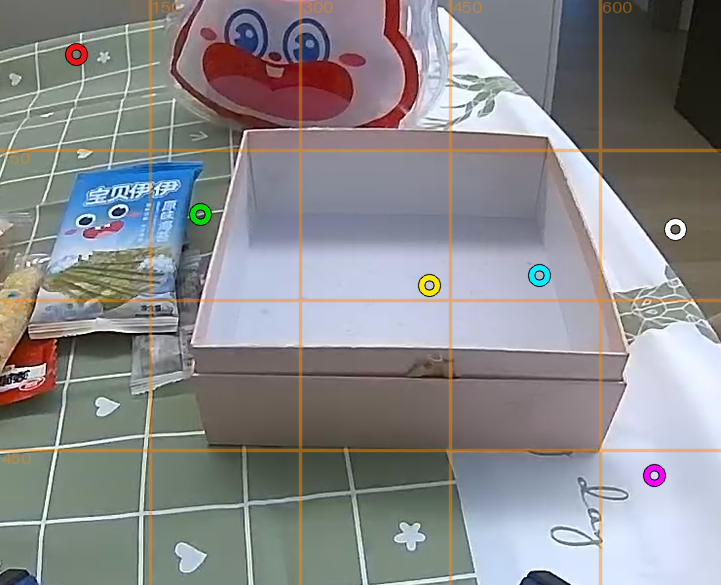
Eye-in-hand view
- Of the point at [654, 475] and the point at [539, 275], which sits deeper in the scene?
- I'd go with the point at [539, 275].
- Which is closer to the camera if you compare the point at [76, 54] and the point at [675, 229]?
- The point at [76, 54], it seems.
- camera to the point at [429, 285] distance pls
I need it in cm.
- It's roughly 44.8 centimeters from the lens.
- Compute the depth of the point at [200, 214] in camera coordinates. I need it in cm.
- I'd say 50.6 centimeters.
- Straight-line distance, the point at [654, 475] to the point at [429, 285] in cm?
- About 17.9 centimeters apart.
